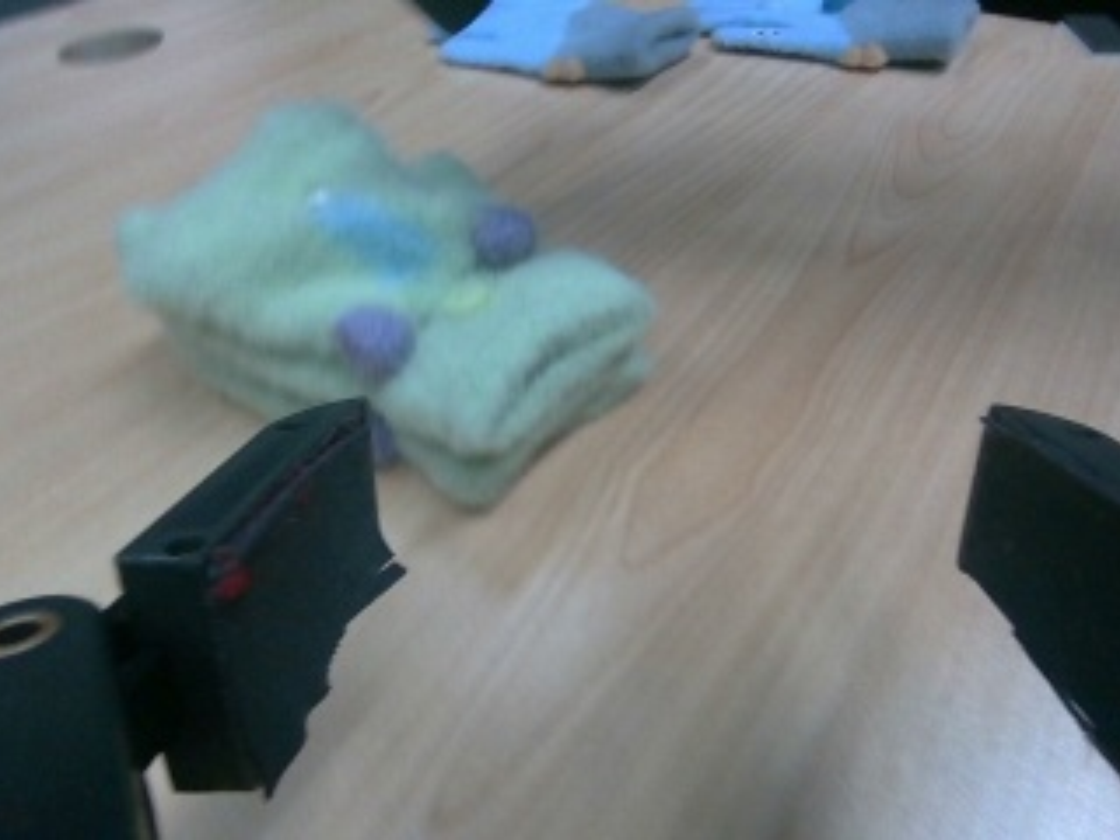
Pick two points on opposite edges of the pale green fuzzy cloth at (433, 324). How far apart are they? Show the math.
Real span ≈ 11.1 cm
Opposite edges: (178, 196), (607, 411)
Span in the image = √((607 - 178)² + (411 - 196)²) = 480 px
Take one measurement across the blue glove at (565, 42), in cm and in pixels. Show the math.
Real span ≈ 11.7 cm
Opposite edges: (442, 42), (691, 42)
Span in the image = 691 - 442 = 249 px
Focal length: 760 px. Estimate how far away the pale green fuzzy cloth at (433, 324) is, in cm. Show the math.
Depth = focal length × real span / span in the image = 760 × 11.1 / 480 = 17.6 cm
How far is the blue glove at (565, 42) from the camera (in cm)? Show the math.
Depth = focal length × real span / span in the image = 760 × 11.7 / 249 = 35.7 cm
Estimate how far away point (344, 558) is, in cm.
9.0
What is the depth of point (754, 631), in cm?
14.6
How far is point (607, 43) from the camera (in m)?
0.321
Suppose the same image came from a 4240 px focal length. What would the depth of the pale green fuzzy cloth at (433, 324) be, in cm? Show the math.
Depth = focal length × real span / span in the image = 4240 × 11.1 / 480 = 98.0 cm
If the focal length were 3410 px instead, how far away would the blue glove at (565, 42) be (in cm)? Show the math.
Depth = focal length × real span / span in the image = 3410 × 11.7 / 249 = 160.2 cm
